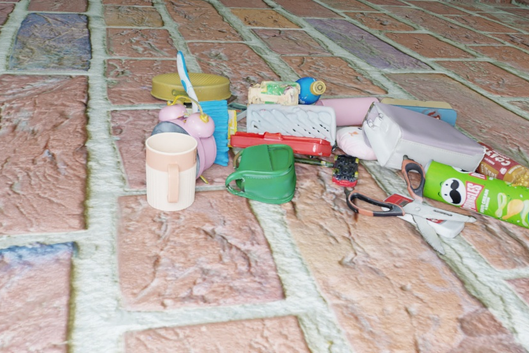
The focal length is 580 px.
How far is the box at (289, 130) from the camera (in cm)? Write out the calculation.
Edges: (232, 135), (333, 145)
Actual size parallel to the image plane ≈ 19.9 cm
Size in the image = √((333 − 232)² + (145 − 135)²) = 101 px
Depth = focal length × actual size / size in the image = 580 × 19.9 / 101 = 114.3 cm
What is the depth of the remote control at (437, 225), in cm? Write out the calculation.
Edges: (385, 199), (459, 233)
Actual size parallel to the image plane ≈ 13.8 cm
Size in the image = √((459 − 385)² + (233 − 199)²) = 81 px
Depth = focal length × actual size / size in the image = 580 × 13.8 / 81 = 98.8 cm
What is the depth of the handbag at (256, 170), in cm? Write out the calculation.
Edges: (225, 181), (296, 181)
Actual size parallel to the image plane ≈ 12.6 cm
Size in the image = 296 − 225 = 71 px
Depth = focal length × actual size / size in the image = 580 × 12.6 / 71 = 102.9 cm
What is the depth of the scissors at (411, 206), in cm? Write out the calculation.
Edges: (404, 156), (472, 222)
Actual size parallel to the image plane ≈ 15.8 cm
Size in the image = √((472 − 404)² + (222 − 156)²) = 95 px
Depth = focal length × actual size / size in the image = 580 × 15.8 / 95 = 96.5 cm
